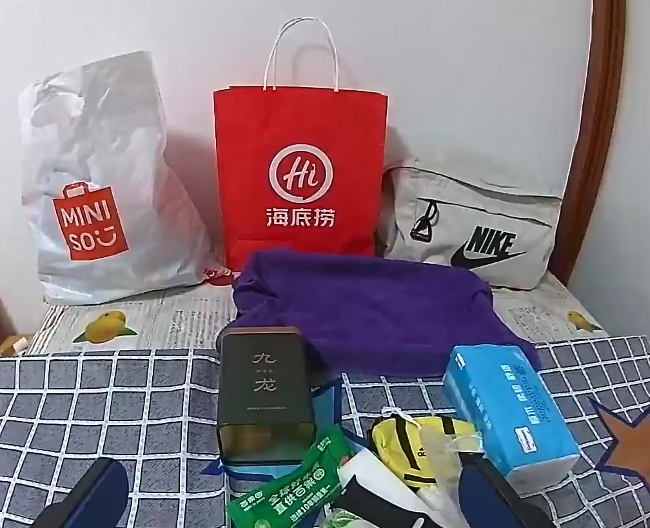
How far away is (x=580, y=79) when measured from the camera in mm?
662

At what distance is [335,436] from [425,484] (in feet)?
0.294

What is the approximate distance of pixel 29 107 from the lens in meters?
0.341

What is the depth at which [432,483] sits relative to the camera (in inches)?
11.00

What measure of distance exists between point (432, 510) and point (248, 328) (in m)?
0.240

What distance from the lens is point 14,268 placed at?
24.88 inches

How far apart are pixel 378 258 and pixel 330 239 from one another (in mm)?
78

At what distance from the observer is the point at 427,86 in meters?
0.644

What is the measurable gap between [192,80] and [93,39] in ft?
0.637

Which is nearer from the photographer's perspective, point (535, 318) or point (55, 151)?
point (55, 151)

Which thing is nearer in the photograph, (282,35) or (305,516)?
(305,516)

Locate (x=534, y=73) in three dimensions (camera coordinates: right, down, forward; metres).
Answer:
(0.416, -0.404, 0.650)

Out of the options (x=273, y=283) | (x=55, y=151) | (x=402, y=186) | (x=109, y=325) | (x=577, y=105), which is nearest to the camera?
(x=55, y=151)

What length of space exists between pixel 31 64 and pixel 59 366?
528mm

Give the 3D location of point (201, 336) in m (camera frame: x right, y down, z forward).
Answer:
(-0.151, 0.086, 0.461)

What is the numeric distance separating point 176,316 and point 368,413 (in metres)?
0.279

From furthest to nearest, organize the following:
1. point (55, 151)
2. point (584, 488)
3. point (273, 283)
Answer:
point (273, 283) > point (55, 151) > point (584, 488)

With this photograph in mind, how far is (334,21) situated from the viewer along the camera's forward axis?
56.6 cm

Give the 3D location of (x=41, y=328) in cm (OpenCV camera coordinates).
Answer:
(-39.5, 7.1, 44.7)

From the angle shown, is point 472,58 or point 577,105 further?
point 577,105

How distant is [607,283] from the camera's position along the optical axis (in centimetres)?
70.9

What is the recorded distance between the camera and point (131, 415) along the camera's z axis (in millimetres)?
338

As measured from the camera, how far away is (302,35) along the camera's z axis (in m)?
0.570
